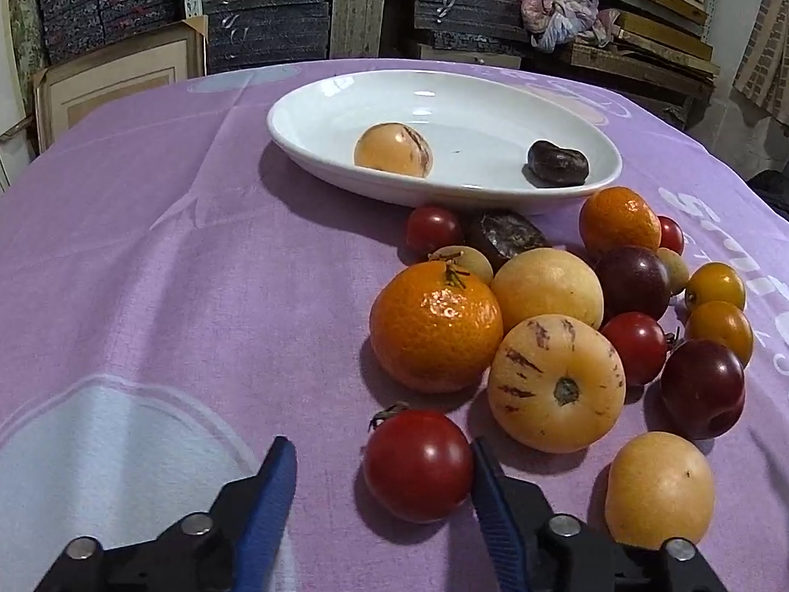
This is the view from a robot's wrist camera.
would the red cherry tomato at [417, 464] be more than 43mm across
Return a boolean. false
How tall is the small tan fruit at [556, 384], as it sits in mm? 42mm
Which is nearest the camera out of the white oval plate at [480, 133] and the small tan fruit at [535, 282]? the small tan fruit
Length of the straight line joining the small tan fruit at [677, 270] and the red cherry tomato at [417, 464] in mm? 179mm
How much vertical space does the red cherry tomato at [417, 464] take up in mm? 30mm
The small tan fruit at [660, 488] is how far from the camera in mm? 96mm
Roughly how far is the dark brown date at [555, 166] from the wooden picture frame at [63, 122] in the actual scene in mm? 1475mm
